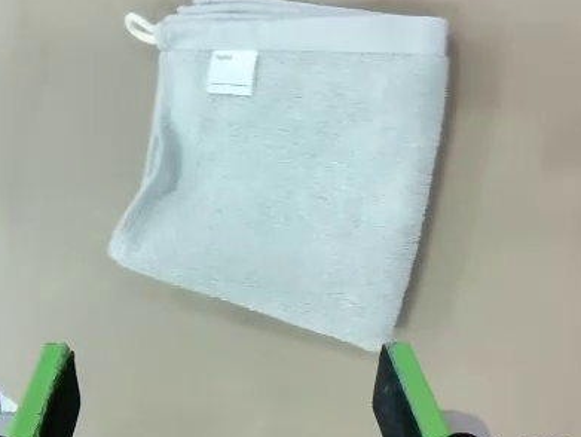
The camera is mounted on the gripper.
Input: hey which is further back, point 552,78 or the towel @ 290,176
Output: The towel @ 290,176.
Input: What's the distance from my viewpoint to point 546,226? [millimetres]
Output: 248 mm.
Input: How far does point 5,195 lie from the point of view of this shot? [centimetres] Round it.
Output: 47 cm.
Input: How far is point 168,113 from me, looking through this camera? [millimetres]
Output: 331 mm.
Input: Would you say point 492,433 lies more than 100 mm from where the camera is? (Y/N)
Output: Y.
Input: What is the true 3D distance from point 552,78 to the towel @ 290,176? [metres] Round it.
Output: 0.15 m.
